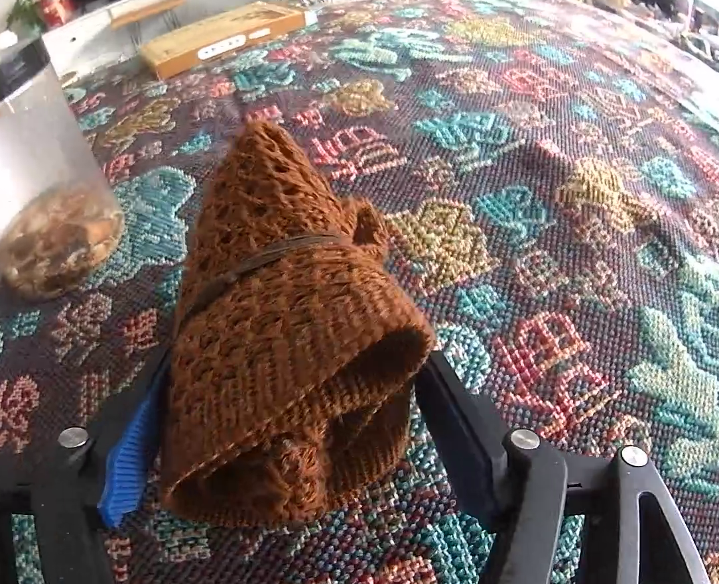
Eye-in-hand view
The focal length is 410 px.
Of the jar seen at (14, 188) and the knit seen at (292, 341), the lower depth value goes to the knit.
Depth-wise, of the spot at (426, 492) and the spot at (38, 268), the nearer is the spot at (426, 492).
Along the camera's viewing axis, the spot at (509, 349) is 149 mm out.
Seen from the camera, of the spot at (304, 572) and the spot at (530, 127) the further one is the spot at (530, 127).
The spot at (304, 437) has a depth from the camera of 86 mm.
